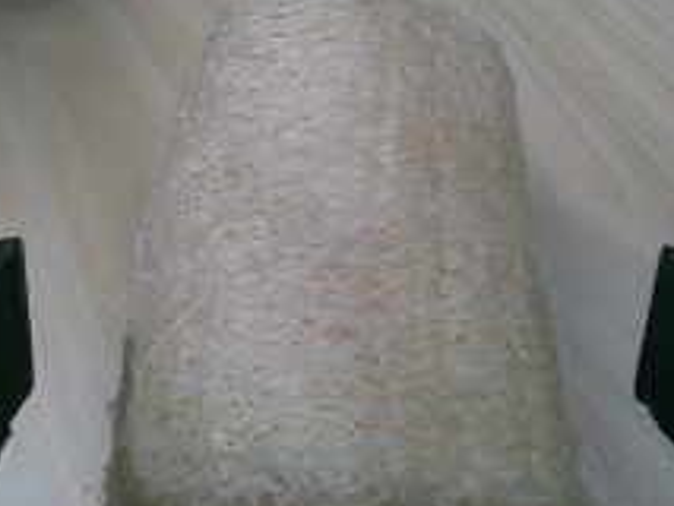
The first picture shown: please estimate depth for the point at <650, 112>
The distance between the lens and the point at <650, 112> is 166 millimetres.

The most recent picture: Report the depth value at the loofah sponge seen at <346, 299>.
The loofah sponge seen at <346, 299> has a depth from the camera of 80 millimetres.

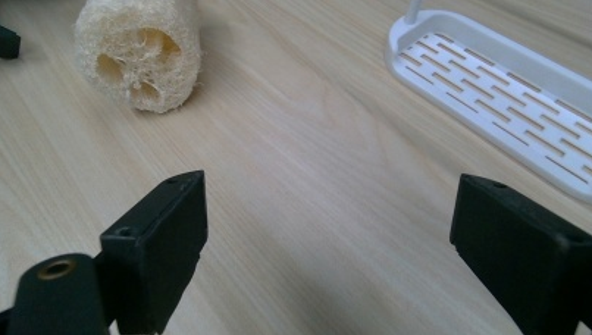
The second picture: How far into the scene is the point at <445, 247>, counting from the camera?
The scene depth at the point at <445, 247> is 149 millimetres.

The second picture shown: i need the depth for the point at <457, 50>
Along the camera's viewing axis, the point at <457, 50> is 215 millimetres out.

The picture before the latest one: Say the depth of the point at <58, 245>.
Measured from the camera, the point at <58, 245> is 154 millimetres away.

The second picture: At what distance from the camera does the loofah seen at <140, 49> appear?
The estimated depth of the loofah seen at <140, 49> from the camera is 165 millimetres.

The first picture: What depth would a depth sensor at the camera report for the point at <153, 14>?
The point at <153, 14> has a depth from the camera of 186 millimetres.

